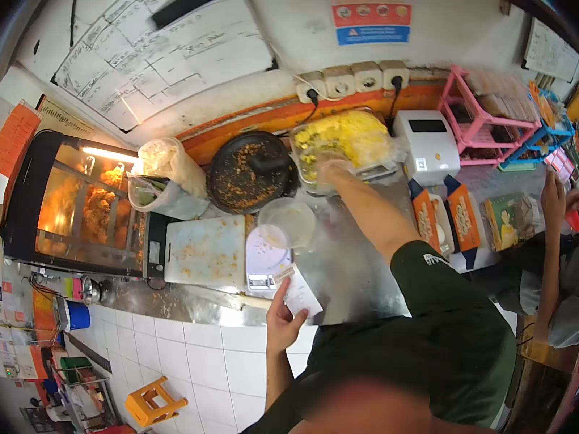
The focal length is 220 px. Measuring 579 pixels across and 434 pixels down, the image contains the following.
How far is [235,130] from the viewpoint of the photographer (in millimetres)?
751

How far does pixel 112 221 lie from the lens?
556mm

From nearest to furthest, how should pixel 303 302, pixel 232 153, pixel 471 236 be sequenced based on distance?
pixel 303 302 → pixel 471 236 → pixel 232 153

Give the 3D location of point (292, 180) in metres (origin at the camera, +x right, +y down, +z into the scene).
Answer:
(0.010, -0.117, 0.705)

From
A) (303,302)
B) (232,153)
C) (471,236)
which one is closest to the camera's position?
(303,302)

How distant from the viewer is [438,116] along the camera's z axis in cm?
54.1

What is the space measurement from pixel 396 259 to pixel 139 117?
35.16 inches

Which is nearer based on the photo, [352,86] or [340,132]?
[352,86]

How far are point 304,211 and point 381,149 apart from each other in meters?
0.294

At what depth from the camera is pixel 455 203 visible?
21.10 inches

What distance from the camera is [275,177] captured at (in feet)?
2.273

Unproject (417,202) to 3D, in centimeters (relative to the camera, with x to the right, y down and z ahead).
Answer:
(36.1, -4.1, 55.3)

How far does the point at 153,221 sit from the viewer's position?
73.7cm

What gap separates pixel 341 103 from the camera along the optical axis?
674 millimetres

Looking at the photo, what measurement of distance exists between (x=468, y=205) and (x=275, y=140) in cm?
63.5

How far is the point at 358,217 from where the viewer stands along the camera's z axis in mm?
402

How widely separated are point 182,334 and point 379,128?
2.051 metres

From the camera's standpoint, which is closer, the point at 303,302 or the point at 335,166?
the point at 303,302

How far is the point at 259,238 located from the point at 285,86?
46.4cm

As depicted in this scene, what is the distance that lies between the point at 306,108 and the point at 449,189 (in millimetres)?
531

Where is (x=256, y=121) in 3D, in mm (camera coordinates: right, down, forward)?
(-113, -328, 712)

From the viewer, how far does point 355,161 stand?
62.4cm
